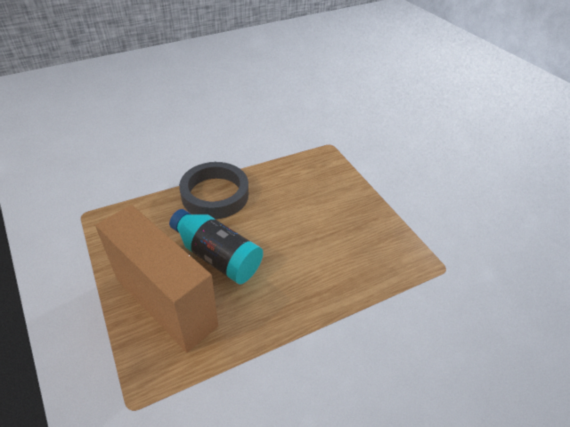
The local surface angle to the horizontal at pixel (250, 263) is 90°.
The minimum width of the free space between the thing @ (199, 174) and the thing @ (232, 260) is 0.02 m.
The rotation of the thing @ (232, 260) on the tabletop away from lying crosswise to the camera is 37°.
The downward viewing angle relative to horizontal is 46°.
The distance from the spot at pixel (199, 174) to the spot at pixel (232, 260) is 0.20 m.
